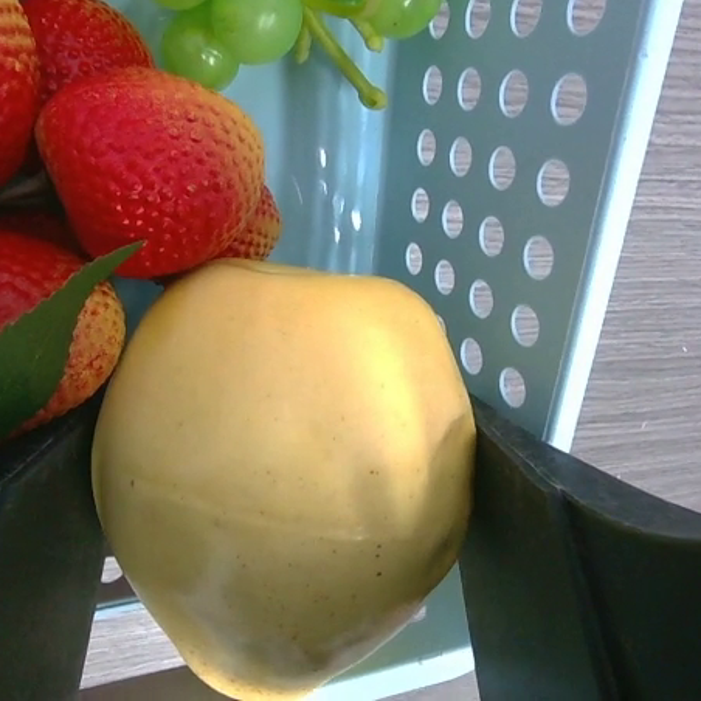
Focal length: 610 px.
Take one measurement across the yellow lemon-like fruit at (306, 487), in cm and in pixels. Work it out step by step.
True size: about 6.8 cm
Edges: (92, 460), (470, 509)
Size in pixels = sqrt((470 - 92)^2 + (509 - 460)^2) = 381 px
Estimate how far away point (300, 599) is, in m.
0.093
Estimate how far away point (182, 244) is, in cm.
10.4
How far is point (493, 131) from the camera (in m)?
0.125
